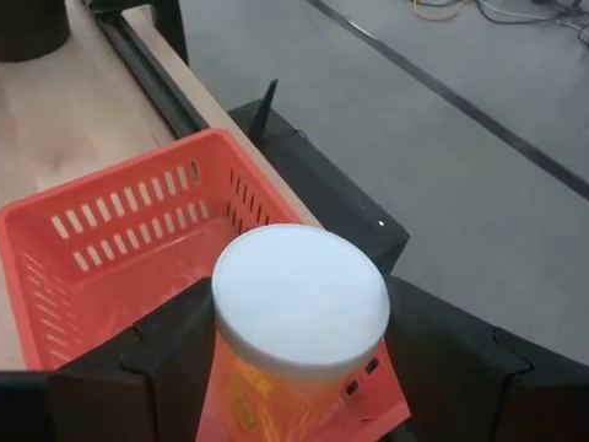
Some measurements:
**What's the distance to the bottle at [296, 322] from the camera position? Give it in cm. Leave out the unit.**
9.4

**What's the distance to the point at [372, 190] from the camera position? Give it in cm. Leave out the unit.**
139.6

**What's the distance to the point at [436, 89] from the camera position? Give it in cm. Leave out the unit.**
179.0

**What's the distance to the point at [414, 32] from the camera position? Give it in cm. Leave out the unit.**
208.1

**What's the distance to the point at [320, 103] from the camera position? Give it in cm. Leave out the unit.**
167.9

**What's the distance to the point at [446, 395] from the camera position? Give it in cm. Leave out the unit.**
7.6

